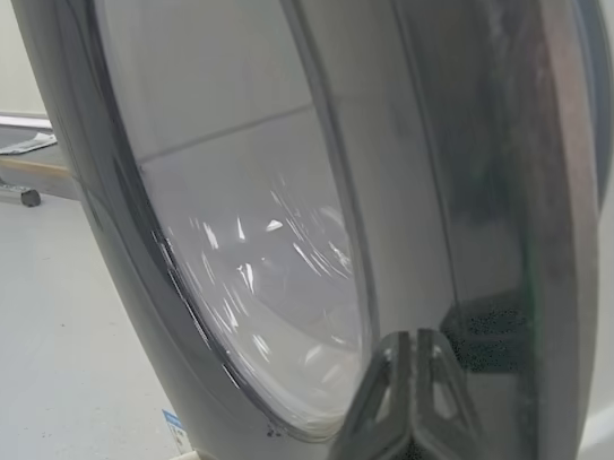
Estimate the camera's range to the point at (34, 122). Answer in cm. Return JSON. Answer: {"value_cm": 234.9}
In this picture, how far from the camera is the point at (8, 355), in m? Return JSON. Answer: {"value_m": 1.161}
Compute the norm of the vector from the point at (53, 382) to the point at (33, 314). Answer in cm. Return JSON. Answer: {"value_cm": 29.7}
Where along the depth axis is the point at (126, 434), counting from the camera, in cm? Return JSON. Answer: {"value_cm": 88.8}
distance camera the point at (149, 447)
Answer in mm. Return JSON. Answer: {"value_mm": 853}
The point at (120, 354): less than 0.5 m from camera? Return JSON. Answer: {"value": false}
